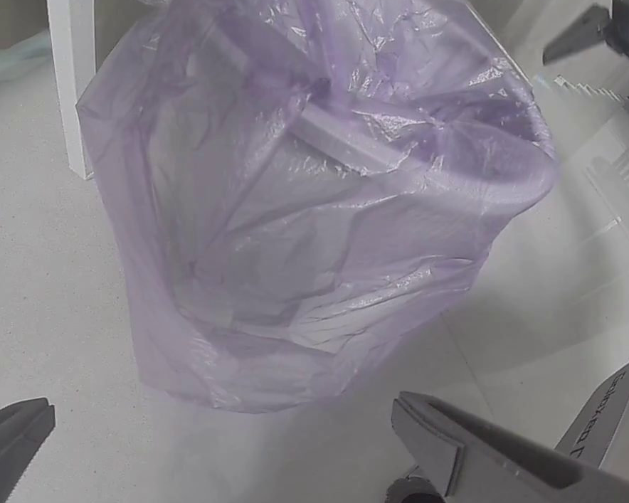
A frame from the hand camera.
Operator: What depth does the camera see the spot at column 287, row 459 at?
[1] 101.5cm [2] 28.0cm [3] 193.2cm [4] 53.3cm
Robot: 2
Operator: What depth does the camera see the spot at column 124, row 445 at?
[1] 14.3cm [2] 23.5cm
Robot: 2
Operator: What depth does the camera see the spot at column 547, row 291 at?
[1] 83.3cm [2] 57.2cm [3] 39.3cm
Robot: 2
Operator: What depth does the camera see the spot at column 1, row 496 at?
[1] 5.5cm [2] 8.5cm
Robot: 1
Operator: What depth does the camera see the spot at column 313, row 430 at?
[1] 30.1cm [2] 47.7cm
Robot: 1
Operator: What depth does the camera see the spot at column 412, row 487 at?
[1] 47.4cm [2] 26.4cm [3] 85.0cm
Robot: 2
